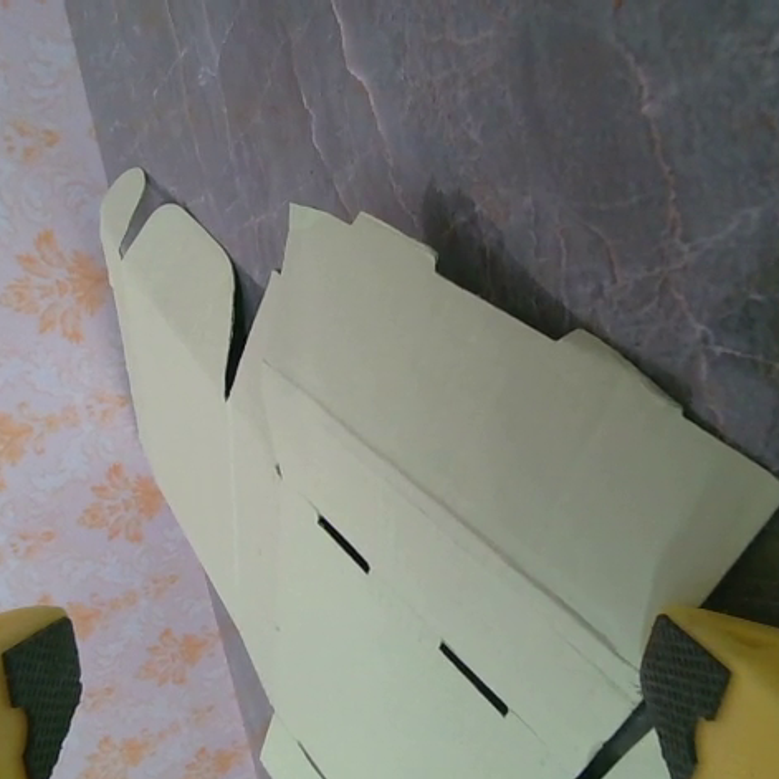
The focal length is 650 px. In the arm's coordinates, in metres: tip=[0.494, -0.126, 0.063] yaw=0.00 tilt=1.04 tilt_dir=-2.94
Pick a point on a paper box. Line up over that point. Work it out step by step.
Paper box: at (483, 462)
Going straight down, the gripper lands at: (545, 534)
Gap right in the picture ≈ -0.017 m
Gap up in the picture ≈ 0.004 m
Picture right, in the arm's axes = (cos(yaw), sin(yaw)) = (cos(0.00), sin(0.00)) = (1.000, 0.000)
Picture up, in the arm's axes = (-sin(yaw), cos(yaw)) = (0.000, 1.000)
Move = gap right × picture right + gap up × picture up = -0.017 × (1.000, 0.000) + 0.004 × (0.000, 1.000) = (-0.017, 0.004) m
New position = tip + move = (0.494, -0.126) + (-0.017, 0.004) = (0.477, -0.122) m
Length of the move = √((-0.017)² + 0.004²) = 0.017 m
Already lined up (within 0.02 m)? 0.017 < 0.02, so yes
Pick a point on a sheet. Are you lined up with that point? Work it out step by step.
Sheet: at (359, 687)
Going straight down, the gripper lands at: (545, 534)
Gap right in the picture ≈ -0.041 m
Gap up in the picture ≈ -0.099 m
Picture right, in the arm's axes = (cos(yaw), sin(yaw)) = (cos(0.00), sin(0.00)) = (1.000, 0.000)
Picture up, in the arm's axes = (-sin(yaw), cos(yaw)) = (0.000, 1.000)
Move = gap right × picture right + gap up × picture up = -0.041 × (1.000, 0.000) + (-0.099) × (0.000, 1.000) = (-0.041, -0.099) m
New position = tip + move = (0.494, -0.126) + (-0.041, -0.099) = (0.453, -0.225) m
Length of the move = √((-0.041)² + (-0.099)²) = 0.107 m
Lined up (within 0.02 m)? 0.107 ≥ 0.02, so no
